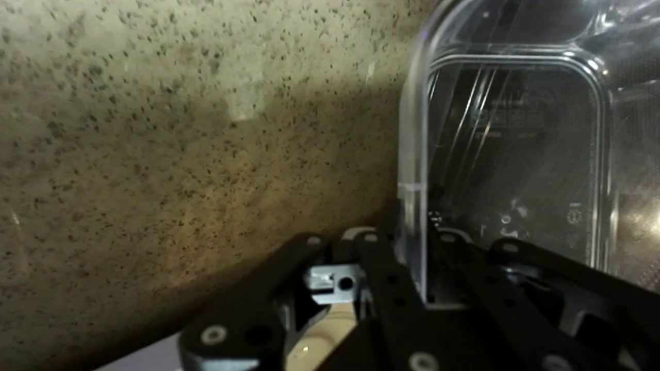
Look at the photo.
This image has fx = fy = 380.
* **point-to-point distance the spot at (174, 273)–the spot at (450, 280) (cm):** 23.7
* **the spot at (337, 65) camera distance (cm):** 27.4
* **foreground pick, the spot at (258, 247) vs the spot at (487, 286):** spot at (487, 286)
* **farthest of the spot at (13, 126) and the spot at (174, 273):** spot at (174, 273)
* **the spot at (183, 300) vs the spot at (450, 280) nearer camera:** spot at (450, 280)
* **3D dist the spot at (258, 247) to the spot at (337, 65) (cm):** 16.6
